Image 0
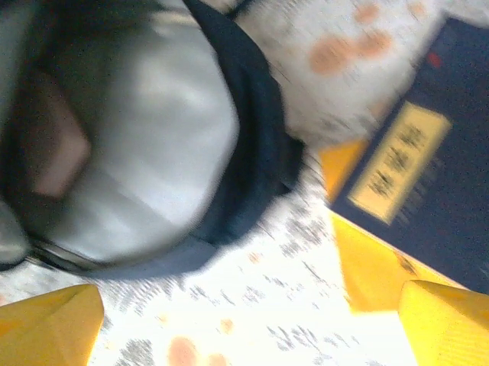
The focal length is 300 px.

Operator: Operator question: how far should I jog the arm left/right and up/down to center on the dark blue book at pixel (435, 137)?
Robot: Right 14.4 centimeters, up 0.8 centimeters.
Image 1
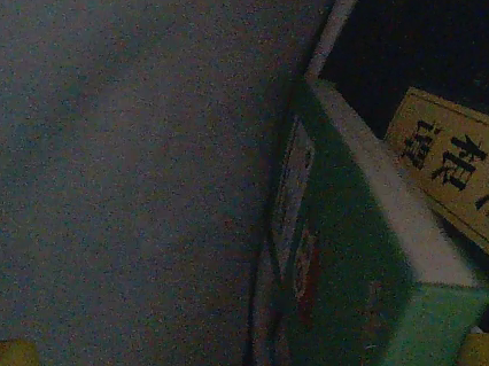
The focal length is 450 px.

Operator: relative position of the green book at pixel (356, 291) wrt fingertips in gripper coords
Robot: Right 2.6 centimeters, up 0.2 centimeters, forward 1.9 centimeters.
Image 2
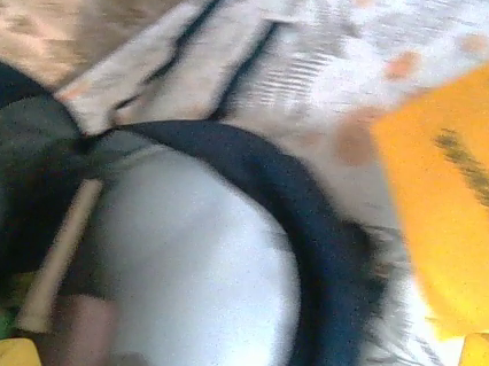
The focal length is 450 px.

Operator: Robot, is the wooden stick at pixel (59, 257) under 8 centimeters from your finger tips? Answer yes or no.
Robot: No.
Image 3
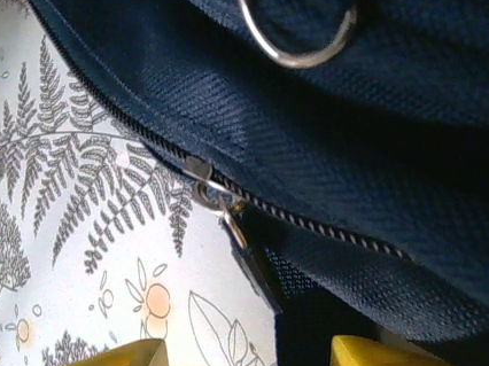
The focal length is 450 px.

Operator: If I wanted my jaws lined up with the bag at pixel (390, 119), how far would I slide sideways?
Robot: Right 2.0 centimeters.
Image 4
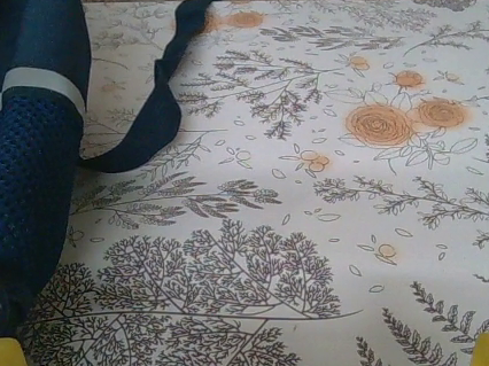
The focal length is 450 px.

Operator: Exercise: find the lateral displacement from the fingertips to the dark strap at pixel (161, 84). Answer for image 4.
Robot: Left 5.3 centimeters.
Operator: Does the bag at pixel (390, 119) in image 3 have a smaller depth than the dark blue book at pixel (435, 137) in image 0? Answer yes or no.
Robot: Yes.
